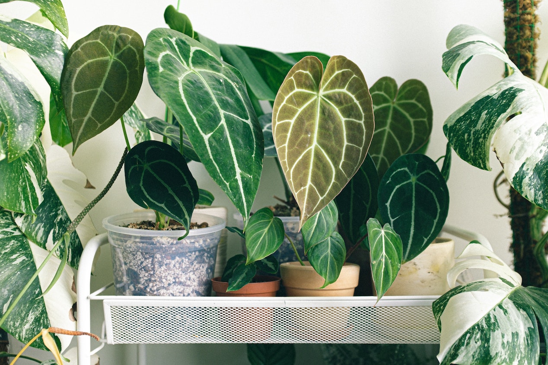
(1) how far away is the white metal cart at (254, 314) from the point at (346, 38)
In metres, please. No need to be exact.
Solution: 0.51
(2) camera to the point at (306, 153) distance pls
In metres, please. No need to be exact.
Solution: 0.50
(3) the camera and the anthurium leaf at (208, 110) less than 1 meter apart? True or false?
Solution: True.
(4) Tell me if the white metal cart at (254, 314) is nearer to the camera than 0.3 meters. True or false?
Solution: False.
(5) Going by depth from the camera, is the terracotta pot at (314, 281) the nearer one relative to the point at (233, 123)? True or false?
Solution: False.
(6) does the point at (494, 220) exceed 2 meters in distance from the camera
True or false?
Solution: False.
